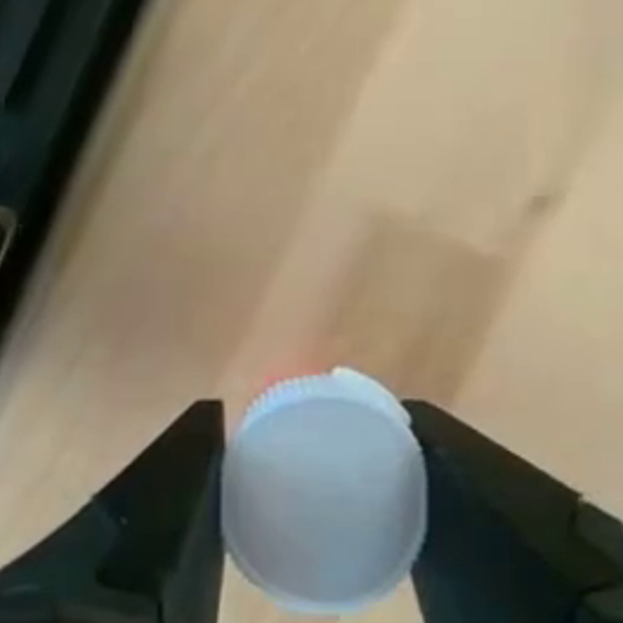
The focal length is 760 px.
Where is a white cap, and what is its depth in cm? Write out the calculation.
Position in the image: (326, 482)
Edges: (324, 376), (324, 612)
Span in pixels = 612 - 376 = 236 px
Actual span ≈ 2.6 cm
Distance from the camera = focal length · actual span / span in pixels = 760 · 2.6 / 236 = 8.4 cm
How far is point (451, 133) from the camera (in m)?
0.159
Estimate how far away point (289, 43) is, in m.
0.163
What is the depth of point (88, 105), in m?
0.166
